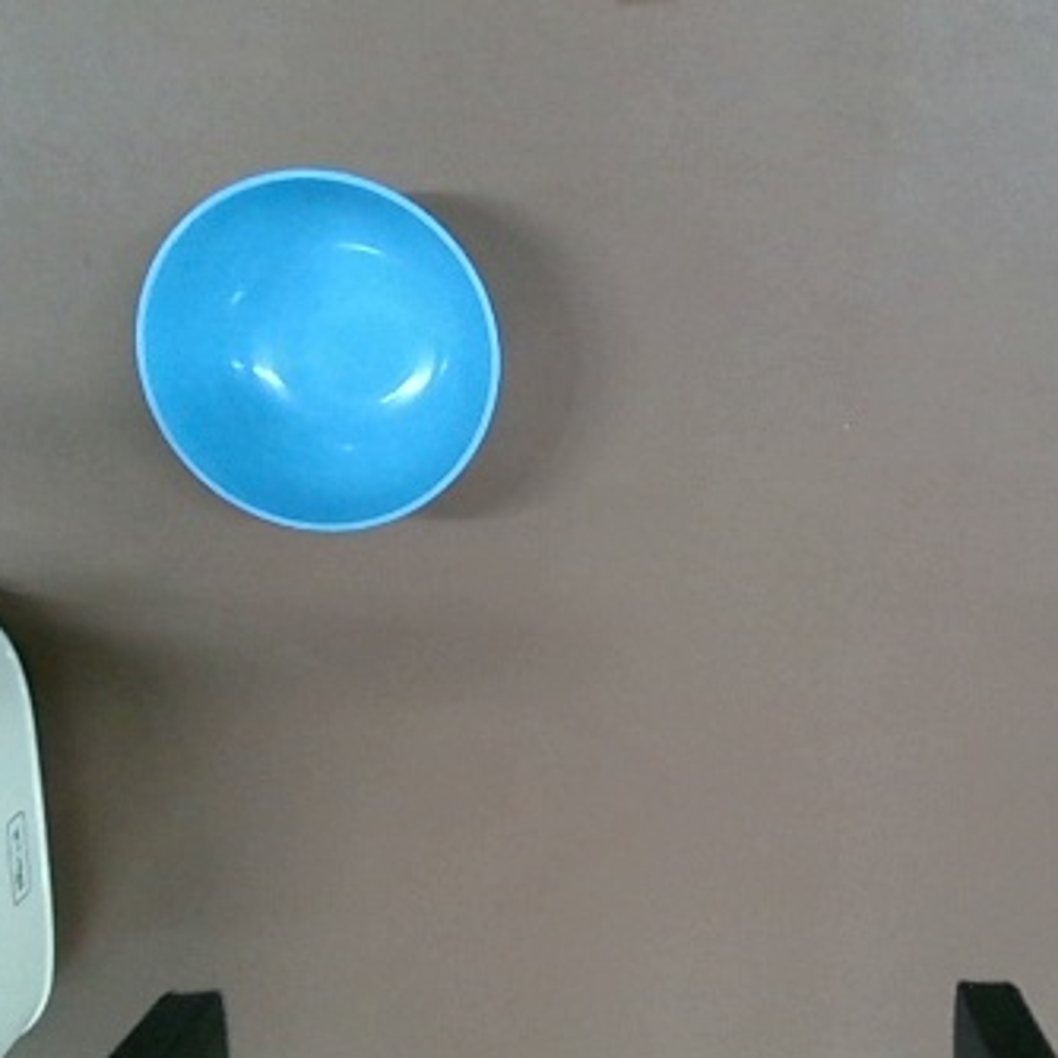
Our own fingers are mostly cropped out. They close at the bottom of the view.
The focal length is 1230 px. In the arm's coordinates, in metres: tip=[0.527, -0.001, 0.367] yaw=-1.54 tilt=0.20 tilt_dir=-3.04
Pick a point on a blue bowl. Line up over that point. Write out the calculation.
Blue bowl: at (318, 350)
Going straight down, the gripper lands at: (636, 443)
Error right in the image ~ -0.128 m
Error up in the image ~ 0.046 m
Image right, in the arm's axes = (cos(yaw), sin(yaw)) = (cos(-1.54), sin(-1.54)) = (0.031, -1.000)
Image up, in the arm's axes = (-sin(yaw), cos(yaw)) = (1.000, 0.031)
Move = error right * image right + error up * image up = -0.128 * (0.031, -1.000) + 0.046 * (1.000, 0.031) = (0.042, 0.129) m
Goal = tip + move = (0.527, -0.001) + (0.042, 0.129) = (0.569, 0.128) m
Distance to move = sqrt(0.042**2 + 0.129**2) = 0.136 m
Already lined up (within 0.02 m)? 0.136 >= 0.02, so no
